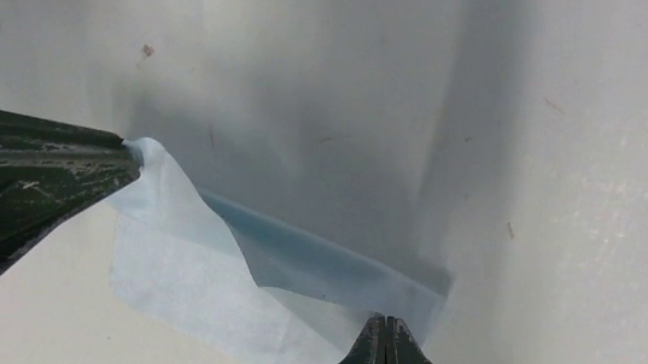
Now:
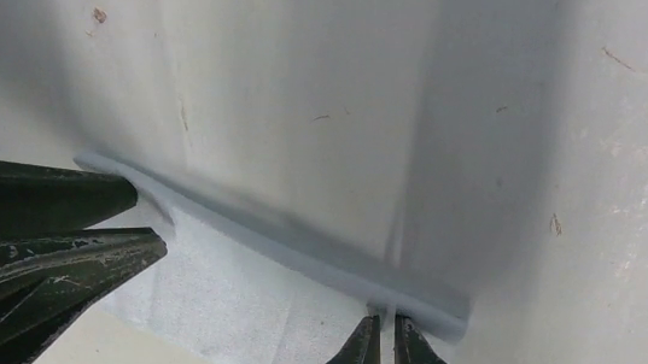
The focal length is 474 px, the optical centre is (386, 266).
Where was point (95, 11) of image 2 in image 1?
[145, 47]
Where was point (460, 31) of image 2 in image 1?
[438, 80]
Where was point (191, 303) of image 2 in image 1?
[201, 294]
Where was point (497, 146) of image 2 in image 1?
[465, 167]
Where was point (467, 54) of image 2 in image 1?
[443, 97]
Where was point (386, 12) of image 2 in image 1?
[383, 62]
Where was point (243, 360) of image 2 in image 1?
[244, 346]
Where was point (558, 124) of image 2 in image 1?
[511, 152]
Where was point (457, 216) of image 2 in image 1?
[433, 222]
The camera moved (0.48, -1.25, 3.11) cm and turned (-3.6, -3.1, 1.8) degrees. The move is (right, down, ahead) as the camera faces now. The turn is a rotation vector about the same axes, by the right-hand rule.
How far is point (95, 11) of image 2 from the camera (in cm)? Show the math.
Same point in image 1: (145, 47)
Lens distortion: small
Corrected for the turn = (145, 47) rotated by (3.6, 3.1, -1.8) degrees = (162, 24)
Shift in x = 162 − 95 = 67 px
Pixels from centre = 162 − 386 = -224 px
Depth = (focal length × move right − pixels from centre × move ahead) ÷ shift = (474 × 0.48 − (-224) × 3.11) ÷ 67 = (227.52 − (-696.64)) ÷ 67 = 924.16 ÷ 67 = 13.8 cm
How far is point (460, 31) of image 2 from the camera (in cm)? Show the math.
Same point in image 1: (438, 80)
Lens distortion: small
Corrected for the turn = (438, 80) rotated by (3.6, 3.1, -1.8) degrees = (459, 41)
Shift in y = 41 − 31 = 10 px
Pixels from centre = 41 − 266 = -225 px
Depth = (focal length × move down − pixels from centre × move ahead) ÷ shift = (474 × (-1.25) − (-225) × 3.11) ÷ 10 = (-592.5 − (-699.75)) ÷ 10 = 107.25 ÷ 10 = 10.7 cm
